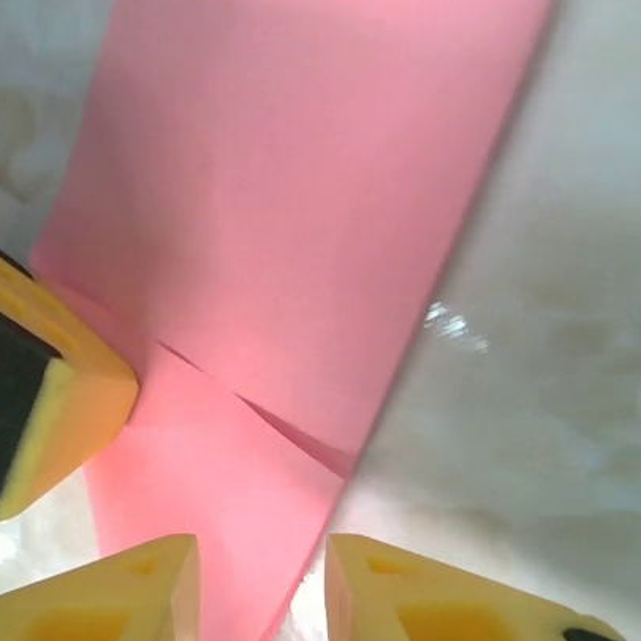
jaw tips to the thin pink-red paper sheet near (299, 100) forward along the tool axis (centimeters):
7
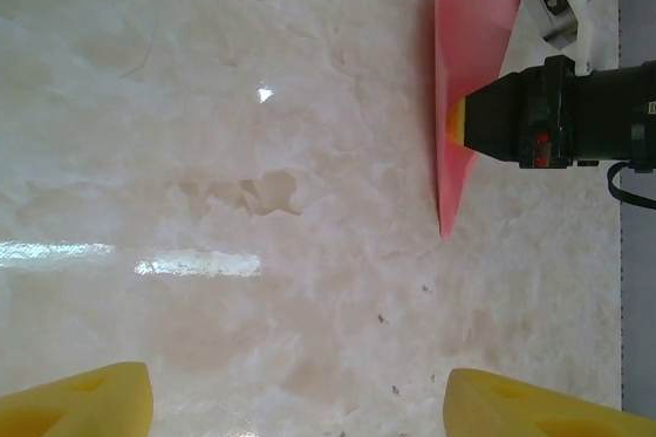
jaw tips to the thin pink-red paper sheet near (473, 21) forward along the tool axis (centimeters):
31
